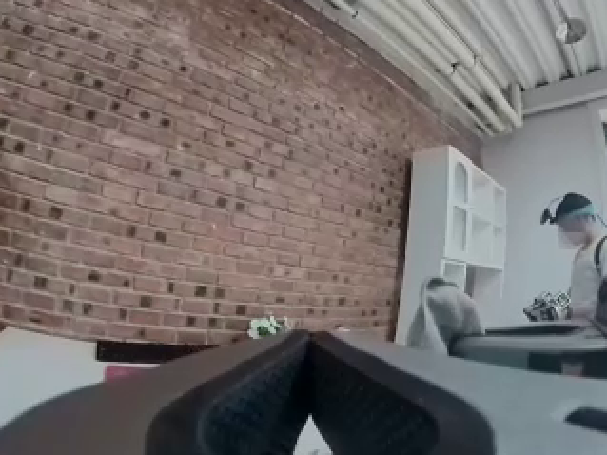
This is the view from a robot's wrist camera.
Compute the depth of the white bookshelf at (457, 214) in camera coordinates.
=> 159.6 cm.
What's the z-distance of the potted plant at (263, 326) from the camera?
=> The depth is 97.0 cm.
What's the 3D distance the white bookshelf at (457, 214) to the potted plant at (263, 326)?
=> About 127.9 cm, straight-line.
